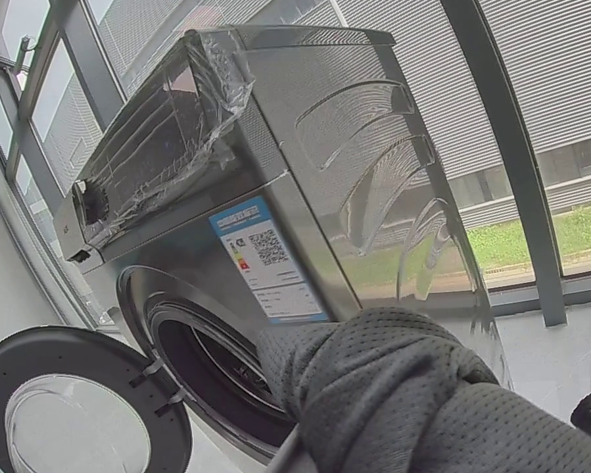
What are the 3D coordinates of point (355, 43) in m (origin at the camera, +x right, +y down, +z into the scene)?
(0.070, -0.238, 0.382)

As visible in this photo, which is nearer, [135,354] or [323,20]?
[135,354]

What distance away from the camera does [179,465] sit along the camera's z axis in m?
0.625

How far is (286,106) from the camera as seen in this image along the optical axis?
0.264 m

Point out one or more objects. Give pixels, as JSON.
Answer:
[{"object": "garment", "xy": [448, 448]}]

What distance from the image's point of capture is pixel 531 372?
704mm

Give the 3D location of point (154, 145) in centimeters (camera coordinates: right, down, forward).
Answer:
(-11.8, -7.5, 27.1)

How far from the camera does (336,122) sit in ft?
1.022

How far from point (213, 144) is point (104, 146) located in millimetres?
193

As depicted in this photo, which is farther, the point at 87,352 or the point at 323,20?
the point at 323,20

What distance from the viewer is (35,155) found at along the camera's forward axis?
240.7 cm

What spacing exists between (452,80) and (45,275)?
4.098m

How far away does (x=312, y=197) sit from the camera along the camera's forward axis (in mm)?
264

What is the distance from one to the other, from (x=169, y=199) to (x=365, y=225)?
178mm

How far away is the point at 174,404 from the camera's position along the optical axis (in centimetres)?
62.0

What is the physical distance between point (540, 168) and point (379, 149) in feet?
2.279

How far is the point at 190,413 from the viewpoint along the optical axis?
690mm
